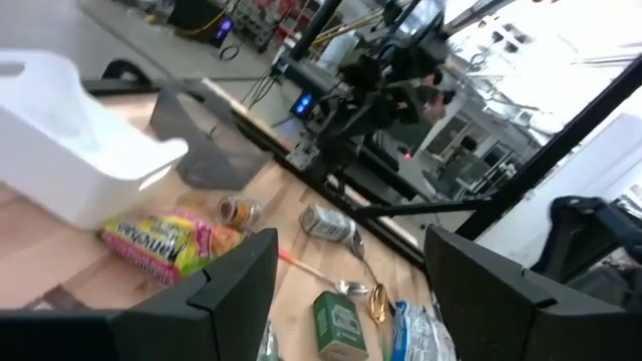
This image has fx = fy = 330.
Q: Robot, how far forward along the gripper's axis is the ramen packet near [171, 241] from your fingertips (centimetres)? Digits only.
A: 17.9
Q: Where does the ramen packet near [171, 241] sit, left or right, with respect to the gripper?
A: left
